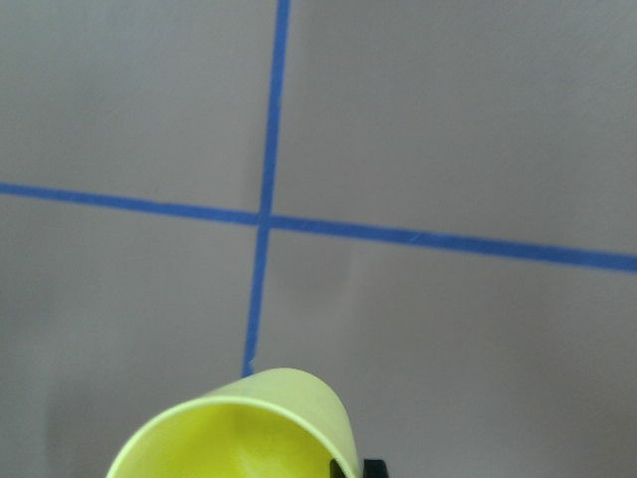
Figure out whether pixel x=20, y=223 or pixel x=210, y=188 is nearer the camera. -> pixel x=210, y=188
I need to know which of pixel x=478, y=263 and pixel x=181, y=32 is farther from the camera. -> pixel x=181, y=32
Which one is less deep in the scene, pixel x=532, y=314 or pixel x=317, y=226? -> pixel x=532, y=314
